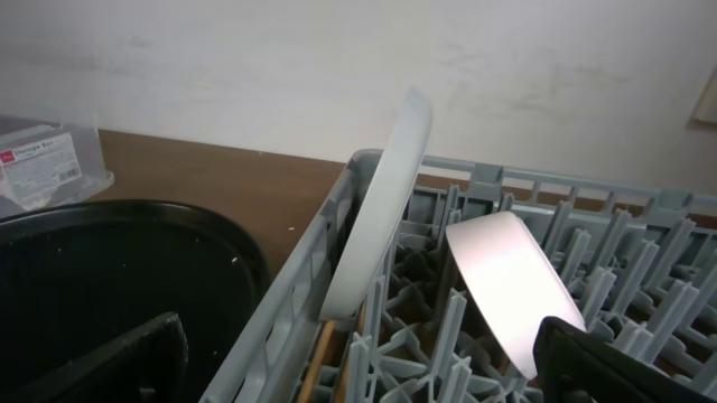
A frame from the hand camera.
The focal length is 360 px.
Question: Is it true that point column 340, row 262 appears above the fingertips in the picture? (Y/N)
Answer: Y.

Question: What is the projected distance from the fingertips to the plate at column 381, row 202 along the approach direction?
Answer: 120 mm along the approach axis.

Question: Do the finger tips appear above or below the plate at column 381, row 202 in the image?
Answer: In the image, the finger tips are below the plate at column 381, row 202.

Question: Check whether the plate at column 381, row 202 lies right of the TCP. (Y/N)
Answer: Y.

